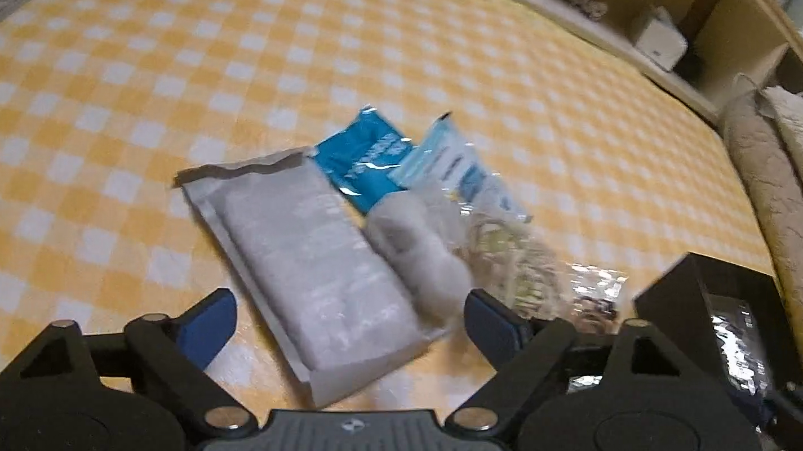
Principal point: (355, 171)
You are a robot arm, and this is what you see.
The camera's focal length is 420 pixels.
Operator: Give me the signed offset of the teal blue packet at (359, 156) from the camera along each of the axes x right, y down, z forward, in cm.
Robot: [0.5, -2.5, 25.6]
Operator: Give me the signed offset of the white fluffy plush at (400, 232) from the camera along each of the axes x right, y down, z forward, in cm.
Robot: [2.5, 1.8, 20.8]
